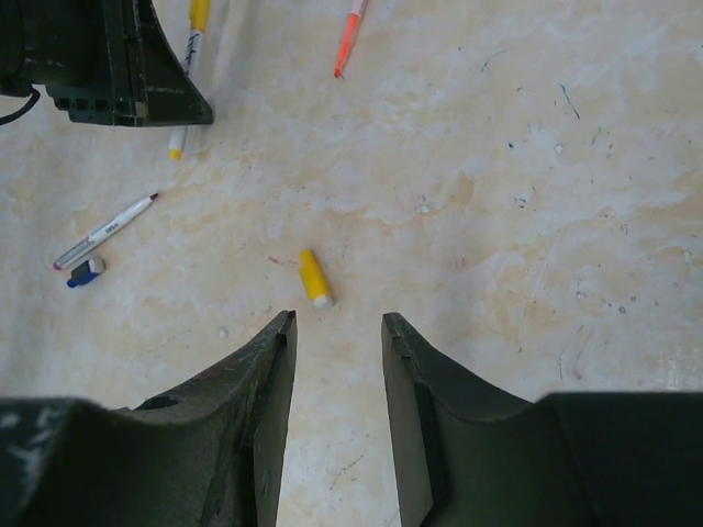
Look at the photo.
Q1. Which has the larger distance to the camera, the yellow cap seen at (315, 278) or the dark blue cap seen at (82, 276)?
A1. The dark blue cap.

Q2. How do the spot at (466, 226) and the purple-tipped pen seen at (104, 233) compare, which is closer to the camera?
A2. The spot at (466, 226).

Q3. does the spot at (355, 23) sit further than 0.15 m away from the lens
(Y/N)
A3. Y.

Q4. Estimate how far from the lens the orange pen seen at (348, 37) is. Answer in m.
A4. 0.305 m.

Q5. If I'm looking through this camera, how far away is the spot at (403, 459), in m?
A5. 0.105 m.

